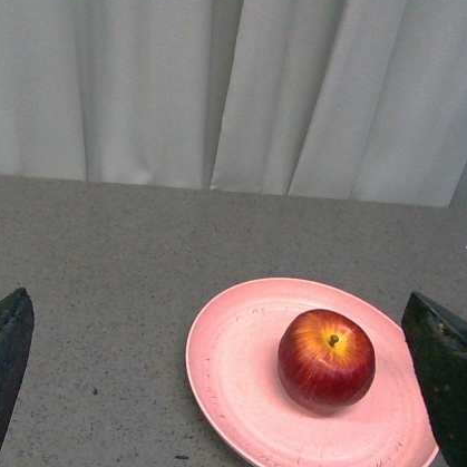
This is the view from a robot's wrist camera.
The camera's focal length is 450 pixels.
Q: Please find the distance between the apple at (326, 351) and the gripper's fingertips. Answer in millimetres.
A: 294 millimetres
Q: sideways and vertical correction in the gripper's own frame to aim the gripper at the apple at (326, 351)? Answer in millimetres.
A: Right: 114 millimetres, down: 202 millimetres
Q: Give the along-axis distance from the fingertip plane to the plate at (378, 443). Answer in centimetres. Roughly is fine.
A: 15 centimetres
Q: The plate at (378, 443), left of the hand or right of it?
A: Right
